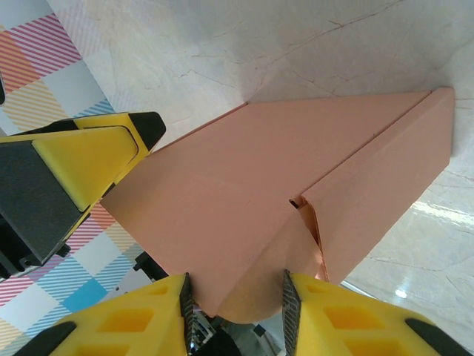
Operator: How far is it from the fingertips to the paper box seen at <209, 204> (centimeters)? Round it.
Robot: Approximately 4 cm.
